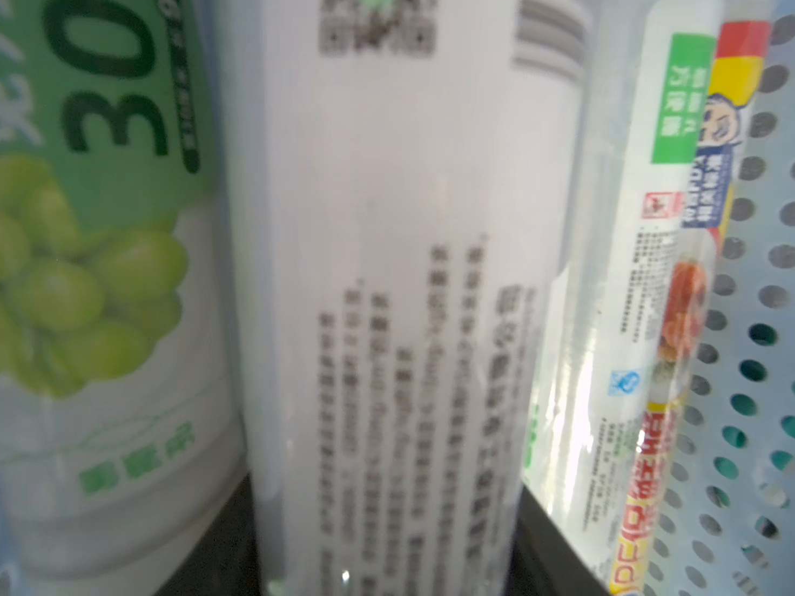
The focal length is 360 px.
### With 2.2 cm more along my pointing direction, would I still be short of the light blue basket at (x=794, y=338)? Answer yes or no.
yes

### With depth held fixed, what translation aligns the gripper with the light blue basket at (x=794, y=338)? Use a full sentence.
Aligning the claw with the light blue basket at (x=794, y=338) in the tool frame takes 15.7 cm to the right and 0.6 cm up.

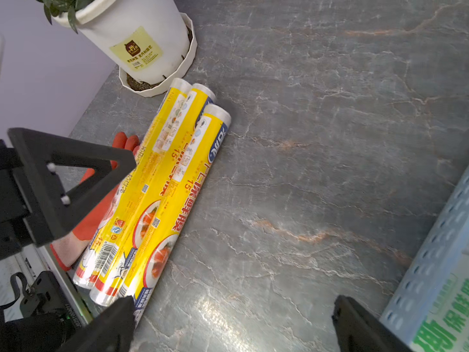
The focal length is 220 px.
### With 2 cm more along my pointing direction, would I still be short of the light blue basket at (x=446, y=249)? Answer yes or no.
yes

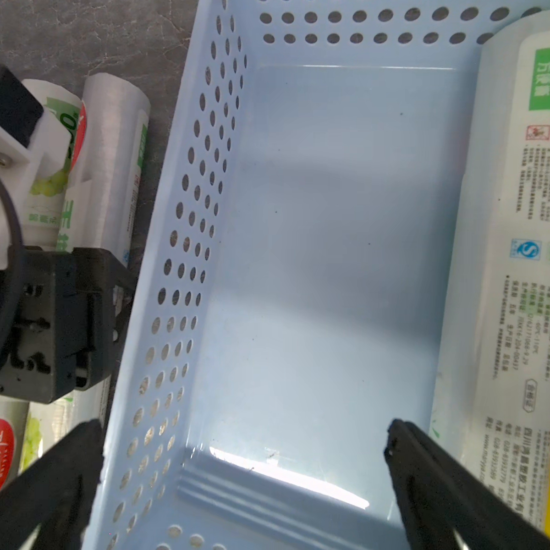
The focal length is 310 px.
### With 5.6 cm more along my pointing direction, would I still be short of the light blue basket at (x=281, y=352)? Answer yes or no.
yes

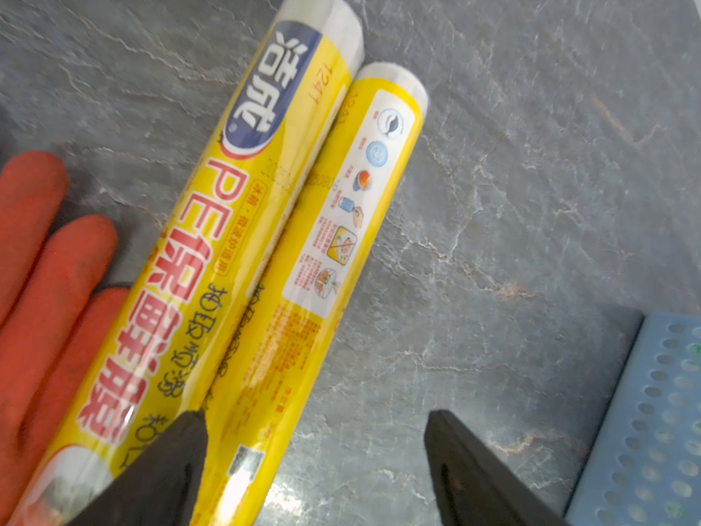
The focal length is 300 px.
### With 4 cm more along my pointing direction, would I still be short of the light blue basket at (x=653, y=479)? Answer yes or no.
yes

